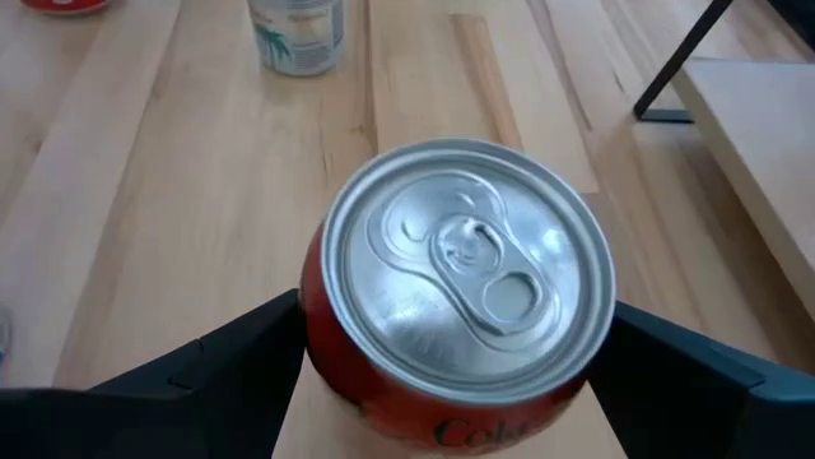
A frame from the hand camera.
Input: the red can @ [456, 282] less than 0.02 meters from the end effector fingertips
Reply YES or NO.
Output: NO
